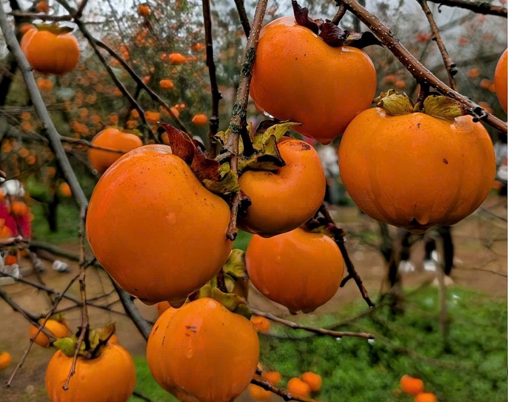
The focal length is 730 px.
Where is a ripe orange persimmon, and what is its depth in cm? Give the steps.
Pixel: (157, 226)
Edge pixels: (122, 156), (190, 292)
Apparent size = √((190 - 122)² + (292 - 156)²) = 152 px
Physical size ≈ 6.6 cm
Distance from the camera = focal length × physical size / apparent size = 730 × 6.6 / 152 = 31.7 cm
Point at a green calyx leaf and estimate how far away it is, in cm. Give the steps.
Pixel: (225, 299)
Edge pixels: (201, 288), (251, 313)
Apparent size = √((251 - 201)² + (313 - 288)²) = 56 px
Physical size ≈ 3.3 cm
Distance from the camera = focal length × physical size / apparent size = 730 × 3.3 / 56 = 43.0 cm
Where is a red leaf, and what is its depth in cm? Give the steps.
Pixel: (179, 143)
Edge pixels: (162, 121), (192, 160)
Apparent size = √((192 - 162)² + (160 - 121)²) = 49 px
Physical size ≈ 2.3 cm
Distance from the camera = focal length × physical size / apparent size = 730 × 2.3 / 49 = 34.3 cm
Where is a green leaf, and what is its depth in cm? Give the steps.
Pixel: (443, 107)
Edge pixels: (423, 104), (465, 111)
Apparent size = √((465 - 423)² + (111 - 104)²) = 43 px
Physical size ≈ 2.1 cm
Distance from the camera = focal length × physical size / apparent size = 730 × 2.1 / 43 = 35.7 cm
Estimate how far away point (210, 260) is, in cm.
32.3
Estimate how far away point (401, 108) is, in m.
0.36
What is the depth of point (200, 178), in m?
0.33
